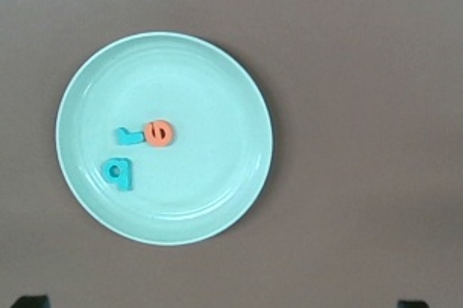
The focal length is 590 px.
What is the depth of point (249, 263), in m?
0.573
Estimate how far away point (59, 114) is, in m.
0.531
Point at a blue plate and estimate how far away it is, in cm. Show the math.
Pixel: (195, 184)
Opposite edges: (56, 138), (272, 138)
Size in the image = 272 - 56 = 216 px
True size ~ 19.8 cm
Depth = focal length * true size / size in the image = 590 * 19.8 / 216 = 54.1 cm
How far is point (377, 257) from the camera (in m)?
0.567
